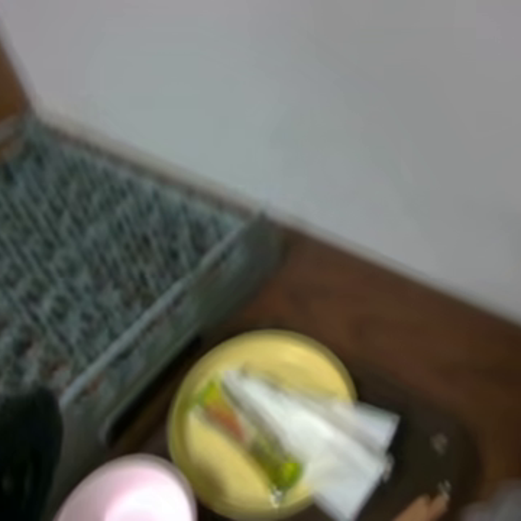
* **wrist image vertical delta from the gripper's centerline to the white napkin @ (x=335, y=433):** Down 259 millimeters.
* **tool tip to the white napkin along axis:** 259 millimeters.
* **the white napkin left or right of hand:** Right.
